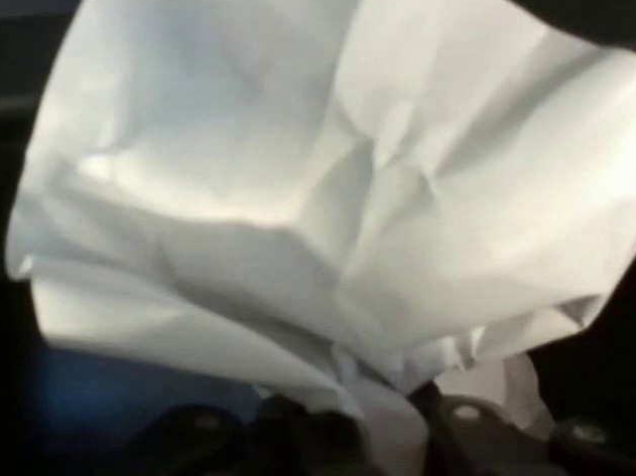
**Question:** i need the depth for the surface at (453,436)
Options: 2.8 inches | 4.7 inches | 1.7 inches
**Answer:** 4.7 inches

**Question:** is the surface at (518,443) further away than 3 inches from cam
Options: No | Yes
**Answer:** Yes

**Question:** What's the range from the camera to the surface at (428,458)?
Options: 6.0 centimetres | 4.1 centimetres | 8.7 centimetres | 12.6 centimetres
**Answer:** 12.6 centimetres

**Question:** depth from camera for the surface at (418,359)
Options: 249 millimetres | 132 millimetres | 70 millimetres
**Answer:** 132 millimetres

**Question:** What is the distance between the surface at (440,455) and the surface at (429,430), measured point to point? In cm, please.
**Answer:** 0.7 centimetres

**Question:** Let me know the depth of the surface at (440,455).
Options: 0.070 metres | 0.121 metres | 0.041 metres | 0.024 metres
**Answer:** 0.121 metres

